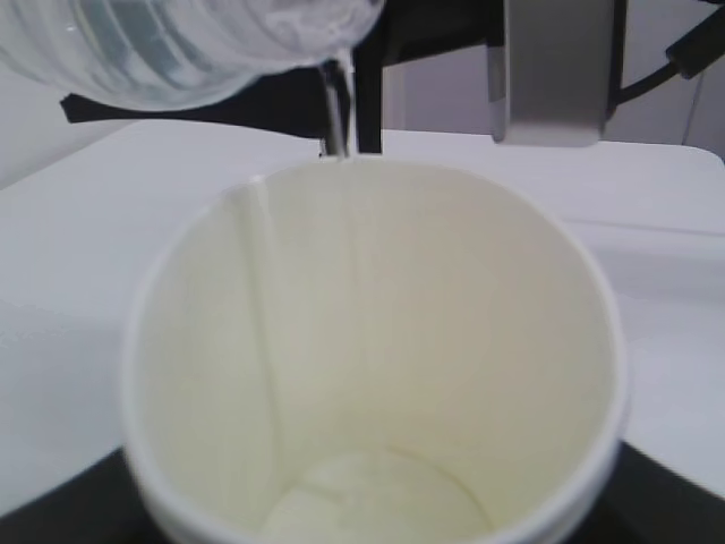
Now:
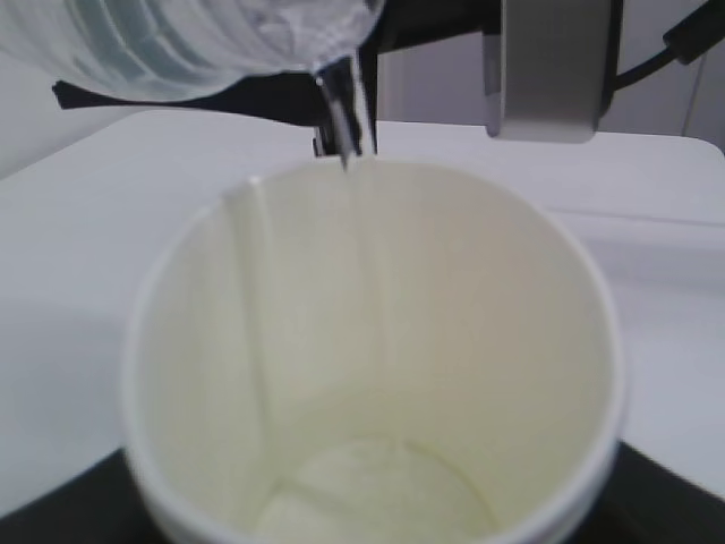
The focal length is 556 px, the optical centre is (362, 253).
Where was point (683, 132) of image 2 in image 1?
[684, 141]
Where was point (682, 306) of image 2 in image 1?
[684, 313]
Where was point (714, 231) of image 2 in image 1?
[715, 239]
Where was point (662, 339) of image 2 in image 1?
[664, 346]
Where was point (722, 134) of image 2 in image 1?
[723, 146]
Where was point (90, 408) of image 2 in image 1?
[91, 412]
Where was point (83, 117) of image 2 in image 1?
[88, 128]
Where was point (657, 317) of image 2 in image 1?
[659, 324]
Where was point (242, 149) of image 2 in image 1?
[246, 157]
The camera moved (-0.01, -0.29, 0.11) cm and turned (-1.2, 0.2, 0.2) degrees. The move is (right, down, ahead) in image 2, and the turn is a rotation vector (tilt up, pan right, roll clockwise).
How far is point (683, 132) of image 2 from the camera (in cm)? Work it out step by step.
Match in image 1: (684, 141)
Lens distortion: small
Without the rotation = (684, 141) rotated by (1.2, -0.2, -0.2) degrees = (682, 128)
Parallax in y = 128 - 132 = -4 px, too small to triangulate
Depth by eye ≈ 150.7 cm
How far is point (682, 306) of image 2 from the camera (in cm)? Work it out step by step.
Match in image 1: (684, 313)
Lens distortion: small
Without the rotation = (684, 313) rotated by (1.2, -0.2, -0.2) degrees = (681, 300)
Parallax in y = 300 - 306 = -6 px, too small to triangulate
Depth by eye ≈ 29.3 cm
